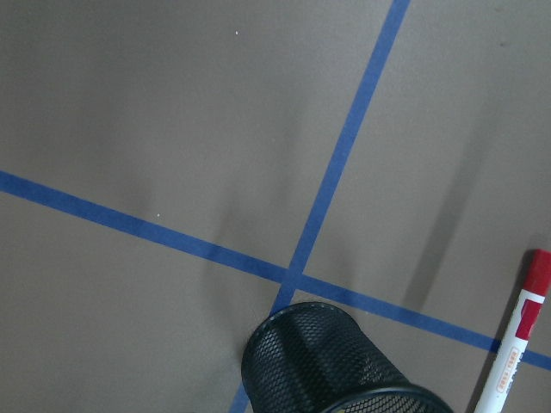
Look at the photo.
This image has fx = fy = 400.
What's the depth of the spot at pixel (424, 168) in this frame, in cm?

about 25 centimetres

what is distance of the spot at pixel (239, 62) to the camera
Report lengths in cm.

about 22 centimetres

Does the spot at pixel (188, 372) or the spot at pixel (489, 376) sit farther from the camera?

the spot at pixel (489, 376)

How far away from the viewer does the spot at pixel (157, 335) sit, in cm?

about 23 centimetres

